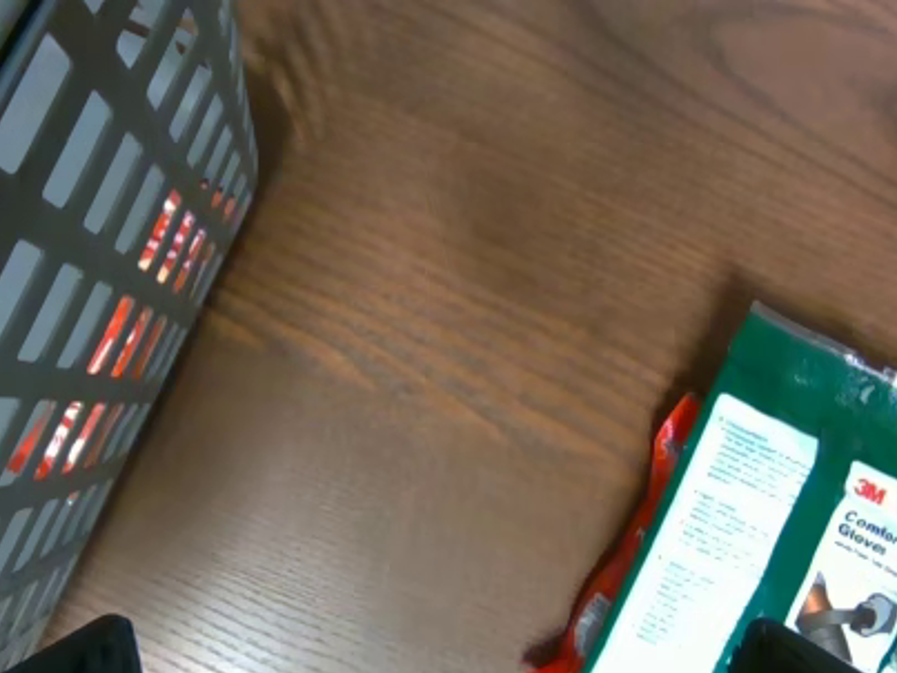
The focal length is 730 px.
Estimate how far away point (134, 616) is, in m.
0.359
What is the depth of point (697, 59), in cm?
38.9
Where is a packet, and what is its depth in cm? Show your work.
Location: (838, 466)
Edges: (644, 554), (879, 666)
Span in the image = sqrt((879 - 644)**2 + (666 - 554)**2) = 260 px
Real span ~ 12.2 cm
Depth = focal length * real span / span in the image = 730 * 12.2 / 260 = 34.3 cm
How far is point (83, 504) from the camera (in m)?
0.293
